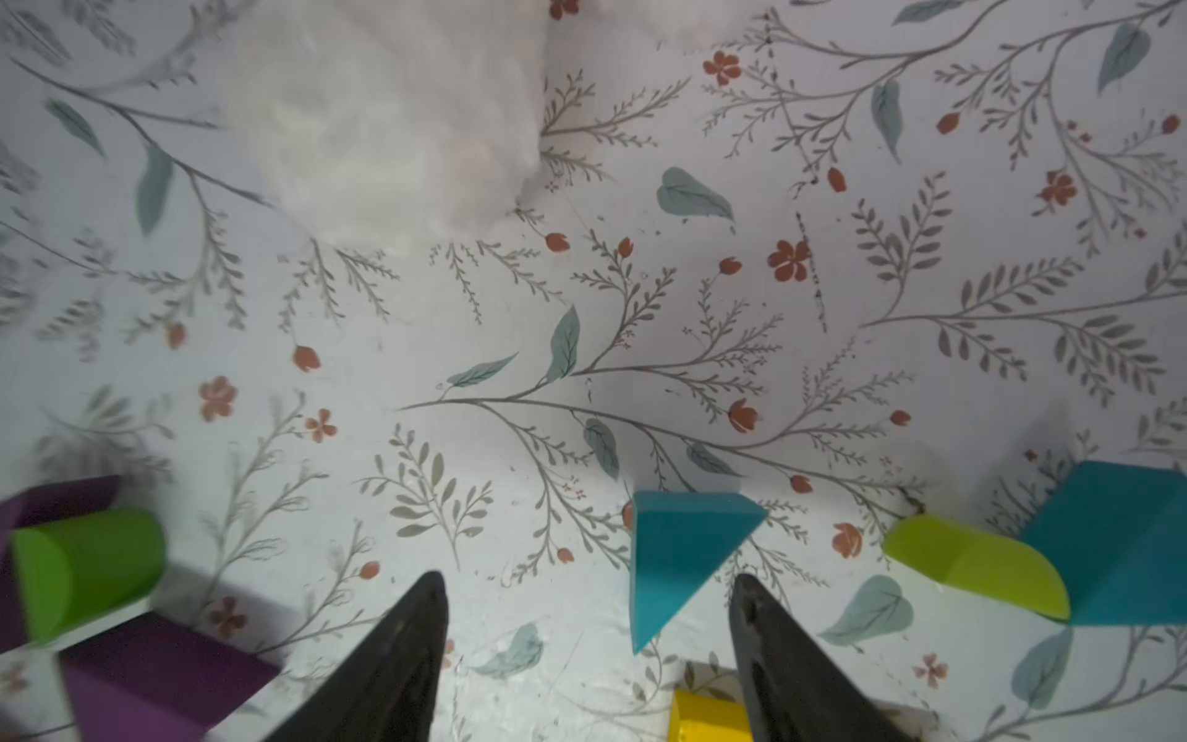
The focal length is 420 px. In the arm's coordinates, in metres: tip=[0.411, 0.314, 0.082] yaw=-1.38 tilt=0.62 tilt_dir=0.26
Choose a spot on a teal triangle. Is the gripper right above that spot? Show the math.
Teal triangle: at (680, 546)
Going straight down, the gripper lands at: (598, 534)
Offset right in the picture: about 0.026 m
Offset up in the picture: about 0.003 m
Picture right, in the arm's axes = (cos(yaw), sin(yaw)) = (cos(-1.38), sin(-1.38)) = (0.190, -0.982)
Picture up, in the arm's axes = (-sin(yaw), cos(yaw)) = (0.982, 0.190)
Move = offset right * picture right + offset up * picture up = 0.026 * (0.190, -0.982) + 0.003 * (0.982, 0.190) = (0.008, -0.025) m
Target = tip + move = (0.411, 0.314) + (0.008, -0.025) = (0.419, 0.289) m
Length of the move = sqrt(0.008^2 + (-0.025)^2) = 0.026 m
Lined up (within 0.02 m)? 0.026 >= 0.02, so no
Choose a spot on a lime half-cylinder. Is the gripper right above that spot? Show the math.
Lime half-cylinder: at (969, 564)
Going straight down, the gripper lands at: (598, 534)
Offset right in the picture: about 0.111 m
Offset up in the picture: about 0.001 m
Picture right, in the arm's axes = (cos(yaw), sin(yaw)) = (cos(-1.38), sin(-1.38)) = (0.190, -0.982)
Picture up, in the arm's axes = (-sin(yaw), cos(yaw)) = (0.982, 0.190)
Move = offset right * picture right + offset up * picture up = 0.111 * (0.190, -0.982) + 0.001 * (0.982, 0.190) = (0.022, -0.109) m
Target = tip + move = (0.411, 0.314) + (0.022, -0.109) = (0.433, 0.205) m
Length of the move = sqrt(0.022^2 + (-0.109)^2) = 0.111 m
Lined up (within 0.02 m)? 0.111 >= 0.02, so no
